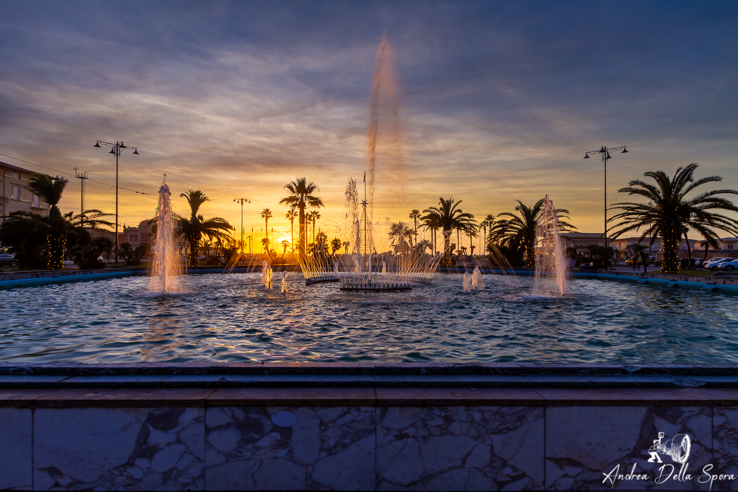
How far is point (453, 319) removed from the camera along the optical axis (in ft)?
35.2

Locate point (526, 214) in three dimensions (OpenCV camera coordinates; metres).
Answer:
(14.70, -2.91, 37.66)

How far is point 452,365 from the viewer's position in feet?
12.1

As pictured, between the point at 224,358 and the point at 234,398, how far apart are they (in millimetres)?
4124

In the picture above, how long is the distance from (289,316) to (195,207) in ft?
107

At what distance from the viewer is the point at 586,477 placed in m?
2.74

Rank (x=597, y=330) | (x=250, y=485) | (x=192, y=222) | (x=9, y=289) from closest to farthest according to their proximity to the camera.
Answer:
(x=250, y=485), (x=597, y=330), (x=9, y=289), (x=192, y=222)

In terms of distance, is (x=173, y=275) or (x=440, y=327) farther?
(x=173, y=275)

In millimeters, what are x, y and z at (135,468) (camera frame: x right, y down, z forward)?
(-1565, 1495, 2709)

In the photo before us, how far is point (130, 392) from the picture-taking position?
9.83 ft

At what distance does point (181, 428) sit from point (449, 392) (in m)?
1.91

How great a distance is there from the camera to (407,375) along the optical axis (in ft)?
11.8

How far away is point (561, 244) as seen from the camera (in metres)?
21.1

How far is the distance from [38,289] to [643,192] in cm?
3418

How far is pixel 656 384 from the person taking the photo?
10.5 ft

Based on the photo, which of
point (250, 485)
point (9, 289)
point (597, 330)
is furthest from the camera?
point (9, 289)

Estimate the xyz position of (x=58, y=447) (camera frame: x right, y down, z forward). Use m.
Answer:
(-2.09, 1.36, 2.72)

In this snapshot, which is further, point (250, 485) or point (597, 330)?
point (597, 330)

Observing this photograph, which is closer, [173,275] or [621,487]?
[621,487]

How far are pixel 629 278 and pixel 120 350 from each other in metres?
27.2

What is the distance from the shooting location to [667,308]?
12.8 metres

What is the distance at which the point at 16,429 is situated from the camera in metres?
2.73

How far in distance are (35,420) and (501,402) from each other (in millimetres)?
3170
